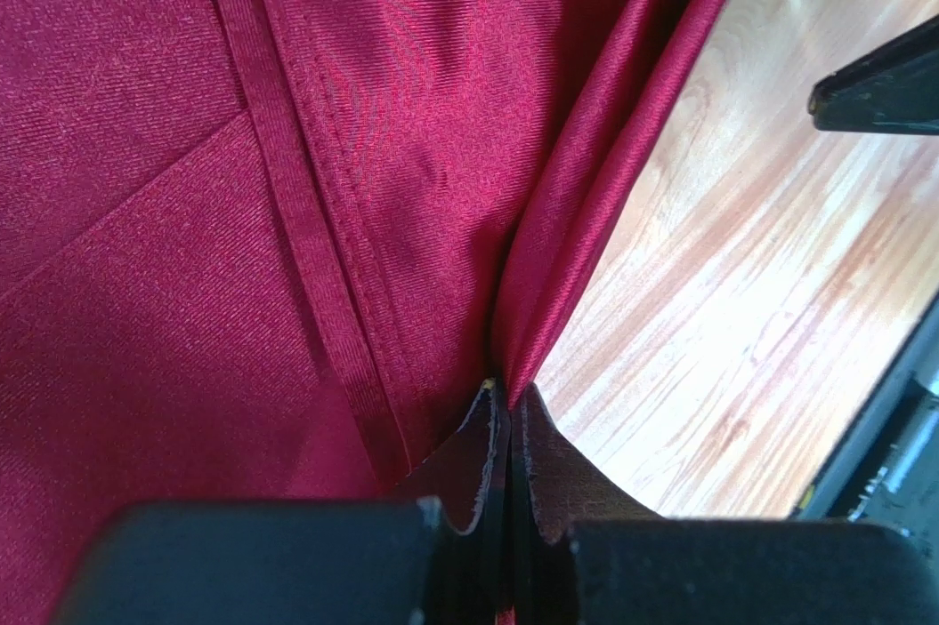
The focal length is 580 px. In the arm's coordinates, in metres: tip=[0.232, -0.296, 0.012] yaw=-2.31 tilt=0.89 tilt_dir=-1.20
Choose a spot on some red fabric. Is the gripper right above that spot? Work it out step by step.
Red fabric: pixel (280, 194)
Spot straight below the gripper: (495, 392)
Gap right in the picture ≈ -0.054 m
Gap up in the picture ≈ 0.050 m
Picture right, in the arm's axes = (cos(yaw), sin(yaw)) = (cos(-2.31), sin(-2.31)) = (-0.674, -0.739)
Picture up, in the arm's axes = (-sin(yaw), cos(yaw)) = (0.739, -0.674)
Move = gap right * picture right + gap up * picture up = -0.054 * (-0.674, -0.739) + 0.050 * (0.739, -0.674) = (0.073, 0.006) m
Target = tip + move = (0.232, -0.296) + (0.073, 0.006) = (0.305, -0.290) m
Distance to move = sqrt(0.073^2 + 0.006^2) = 0.073 m
Lined up (within 0.02 m)? 0.073 >= 0.02, so no
